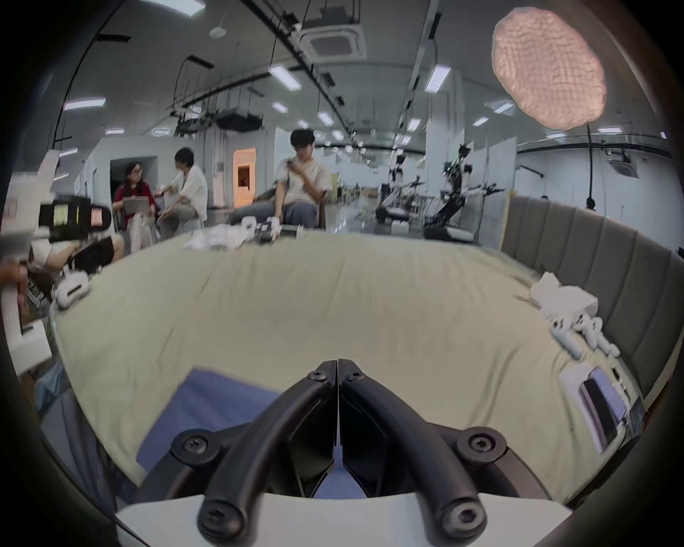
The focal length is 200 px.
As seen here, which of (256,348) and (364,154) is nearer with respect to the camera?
(256,348)

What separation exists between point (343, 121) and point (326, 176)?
6992mm

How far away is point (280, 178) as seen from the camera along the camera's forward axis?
1534mm

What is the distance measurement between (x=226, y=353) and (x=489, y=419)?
0.397 meters

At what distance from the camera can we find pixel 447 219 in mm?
2468

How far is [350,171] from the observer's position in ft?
23.006

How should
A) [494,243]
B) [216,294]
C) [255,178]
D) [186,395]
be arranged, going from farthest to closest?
[255,178], [494,243], [216,294], [186,395]

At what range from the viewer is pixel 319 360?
28.4cm

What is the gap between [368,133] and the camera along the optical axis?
6.537m

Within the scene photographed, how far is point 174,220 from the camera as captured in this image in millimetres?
1620

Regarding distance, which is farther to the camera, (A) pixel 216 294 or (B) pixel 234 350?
(A) pixel 216 294

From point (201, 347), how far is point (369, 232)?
3.435m

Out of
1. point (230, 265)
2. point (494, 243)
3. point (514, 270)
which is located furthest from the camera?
point (494, 243)

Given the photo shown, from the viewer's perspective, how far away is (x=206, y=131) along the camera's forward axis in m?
5.205

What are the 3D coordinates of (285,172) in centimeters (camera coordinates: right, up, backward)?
(-48.2, 86.3, -153.3)

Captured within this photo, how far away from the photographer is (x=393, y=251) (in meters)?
0.802

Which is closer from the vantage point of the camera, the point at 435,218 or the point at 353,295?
the point at 353,295

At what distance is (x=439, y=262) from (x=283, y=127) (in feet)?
26.966

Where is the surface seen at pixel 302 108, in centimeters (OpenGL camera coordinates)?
(-144.9, 605.8, -571.5)

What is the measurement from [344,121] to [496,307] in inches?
333.90

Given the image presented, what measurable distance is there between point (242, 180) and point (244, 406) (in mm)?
8224

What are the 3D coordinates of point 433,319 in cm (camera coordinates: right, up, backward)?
(19.1, -9.4, -39.0)

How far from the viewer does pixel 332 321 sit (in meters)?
0.373
